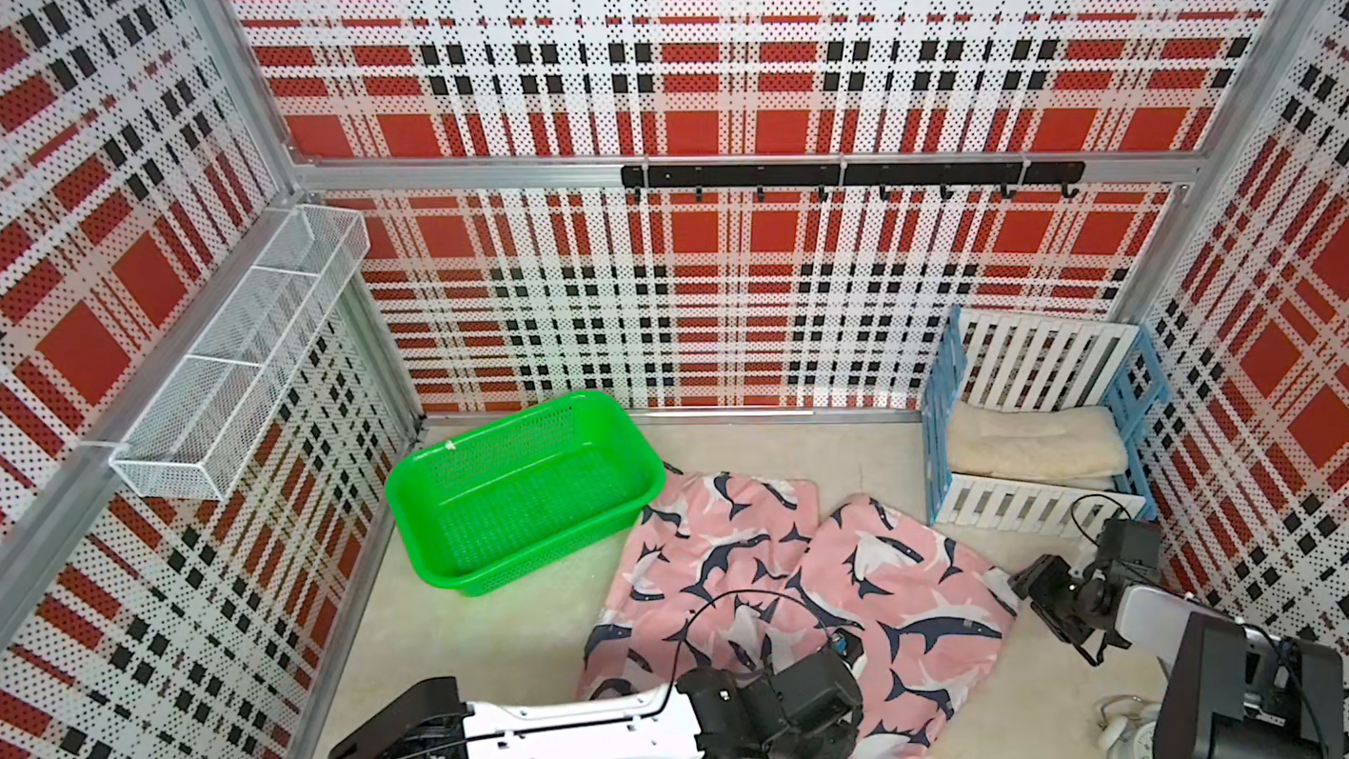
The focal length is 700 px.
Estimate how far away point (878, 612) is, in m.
0.979
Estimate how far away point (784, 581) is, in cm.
98.3
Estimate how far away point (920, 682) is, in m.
0.920
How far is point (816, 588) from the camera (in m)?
1.019
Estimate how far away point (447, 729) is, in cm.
47.5
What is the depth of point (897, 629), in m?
0.966
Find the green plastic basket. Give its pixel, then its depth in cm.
(495, 507), 111.0 cm
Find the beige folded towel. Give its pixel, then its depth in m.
(1005, 446), 1.100 m
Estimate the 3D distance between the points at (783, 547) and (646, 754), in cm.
58.6
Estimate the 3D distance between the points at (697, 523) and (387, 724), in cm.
66.7
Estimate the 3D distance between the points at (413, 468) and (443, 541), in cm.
12.1
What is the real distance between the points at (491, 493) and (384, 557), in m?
0.185
